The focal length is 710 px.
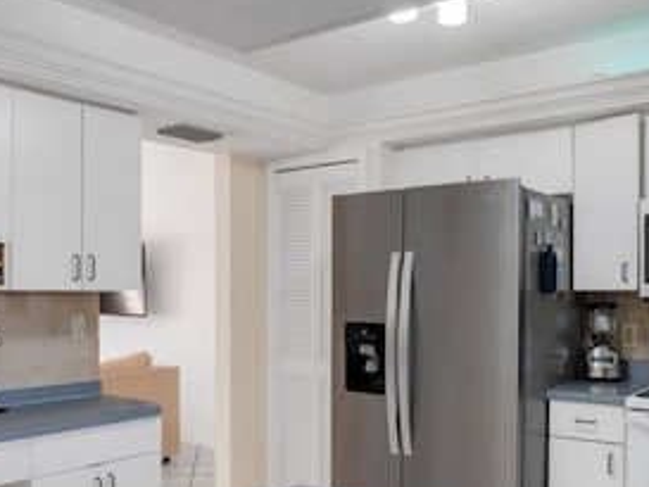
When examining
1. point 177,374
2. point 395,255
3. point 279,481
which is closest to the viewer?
point 395,255

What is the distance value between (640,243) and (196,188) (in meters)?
4.13

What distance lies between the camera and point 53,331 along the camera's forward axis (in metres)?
3.25

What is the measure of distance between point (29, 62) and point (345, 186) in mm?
1916

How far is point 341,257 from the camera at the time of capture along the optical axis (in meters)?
3.56

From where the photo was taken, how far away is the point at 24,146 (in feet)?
9.46

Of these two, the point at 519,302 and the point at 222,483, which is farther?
the point at 222,483

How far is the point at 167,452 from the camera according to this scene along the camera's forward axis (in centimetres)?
551

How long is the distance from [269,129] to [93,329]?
1376 mm

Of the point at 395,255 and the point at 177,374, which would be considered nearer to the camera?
the point at 395,255

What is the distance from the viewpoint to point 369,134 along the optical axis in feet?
13.1

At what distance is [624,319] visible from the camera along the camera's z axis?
11.9 feet

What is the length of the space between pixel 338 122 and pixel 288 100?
0.39 meters

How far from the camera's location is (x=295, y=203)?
4298 mm

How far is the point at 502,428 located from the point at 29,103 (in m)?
2.40

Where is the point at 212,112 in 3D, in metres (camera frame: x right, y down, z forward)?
(-0.55, -0.62, 3.45)

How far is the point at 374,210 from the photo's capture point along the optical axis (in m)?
3.46

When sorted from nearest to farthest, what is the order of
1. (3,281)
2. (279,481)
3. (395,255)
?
(3,281) → (395,255) → (279,481)

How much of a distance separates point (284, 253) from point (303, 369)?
0.72 metres

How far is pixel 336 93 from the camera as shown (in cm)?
411

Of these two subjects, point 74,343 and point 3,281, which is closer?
point 3,281

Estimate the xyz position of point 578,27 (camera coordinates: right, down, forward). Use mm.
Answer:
(1077, -911, 3163)

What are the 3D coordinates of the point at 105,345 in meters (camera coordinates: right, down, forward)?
(-2.36, 1.11, 7.40)
